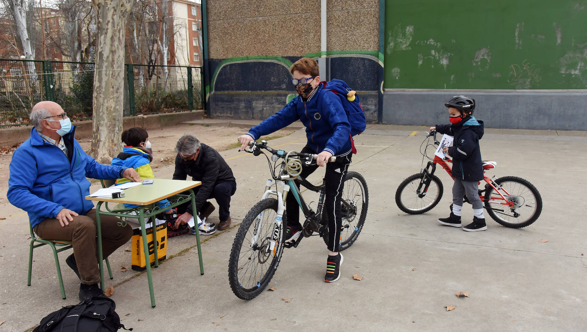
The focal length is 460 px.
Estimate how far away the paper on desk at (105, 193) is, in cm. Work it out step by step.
Edges: (88, 196), (123, 189)
Physical span ≈ 26.6 cm
Span in pixels = √((123 − 88)² + (196 − 189)²) = 36 px
Distance = focal length × physical span ÷ span in pixels = 460 × 26.6 ÷ 36 = 339.9 cm
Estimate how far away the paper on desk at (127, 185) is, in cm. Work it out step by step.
Edges: (109, 187), (142, 183)
Physical span ≈ 26.9 cm
Span in pixels = √((142 − 109)² + (187 − 183)²) = 33 px
Distance = focal length × physical span ÷ span in pixels = 460 × 26.9 ÷ 33 = 375.0 cm
